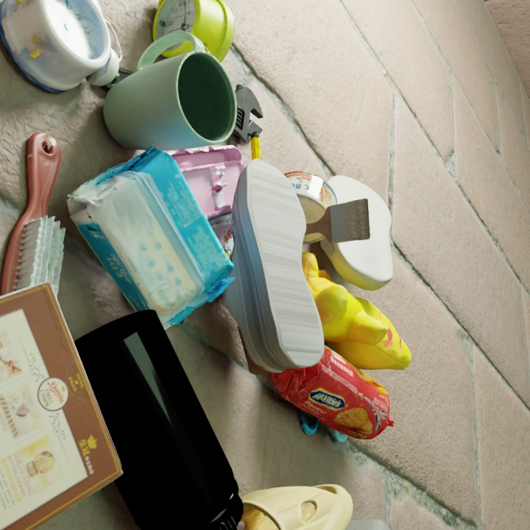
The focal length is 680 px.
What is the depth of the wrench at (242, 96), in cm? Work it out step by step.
Opposite edges: (118, 73), (261, 129)
True size across the view ≈ 17.0 cm
Size in the image = √((261 − 118)² + (129 − 73)²) = 154 px
Depth = focal length × true size / size in the image = 680 × 17.0 / 154 = 75.1 cm
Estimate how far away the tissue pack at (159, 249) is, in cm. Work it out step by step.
Opposite edges: (110, 167), (198, 307)
True size across the view ≈ 14.0 cm
Size in the image = √((198 − 110)² + (307 − 167)²) = 165 px
Depth = focal length × true size / size in the image = 680 × 14.0 / 165 = 57.7 cm
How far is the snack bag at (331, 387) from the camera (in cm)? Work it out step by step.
Opposite edges: (285, 370), (381, 433)
True size across the view ≈ 13.1 cm
Size in the image = √((381 − 285)² + (433 − 370)²) = 115 px
Depth = focal length × true size / size in the image = 680 × 13.1 / 115 = 77.5 cm
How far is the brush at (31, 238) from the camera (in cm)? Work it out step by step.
Opposite edges: (44, 132), (16, 290)
True size across the view ≈ 12.5 cm
Size in the image = √((44 − 16)² + (290 − 132)²) = 160 px
Depth = focal length × true size / size in the image = 680 × 12.5 / 160 = 53.1 cm
